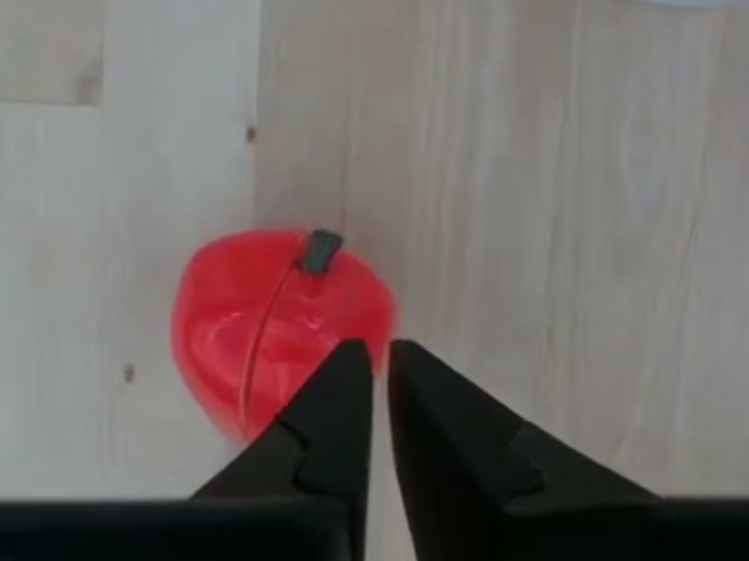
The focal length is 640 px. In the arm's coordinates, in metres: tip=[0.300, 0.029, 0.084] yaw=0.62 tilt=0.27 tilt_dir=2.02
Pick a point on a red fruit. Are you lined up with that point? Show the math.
Red fruit: pixel (272, 304)
Where the gripper would land: (357, 320)
Error right in the image ~ -0.020 m
Error up in the image ~ 0.005 m
Image right, in the arm's axes = (cos(yaw), sin(yaw)) = (cos(0.62), sin(0.62)) = (0.814, 0.581)
Image up, in the arm's axes = (-sin(yaw), cos(yaw)) = (-0.581, 0.814)
Move = error right * image right + error up * image up = -0.020 * (0.814, 0.581) + 0.005 * (-0.581, 0.814) = (-0.019, -0.008) m
Target = tip + move = (0.300, 0.029) + (-0.019, -0.008) = (0.281, 0.021) m
Length of the move = sqrt((-0.019)**2 + (-0.008)**2) = 0.021 m
Lined up (within 0.02 m)? 0.021 >= 0.02, so no
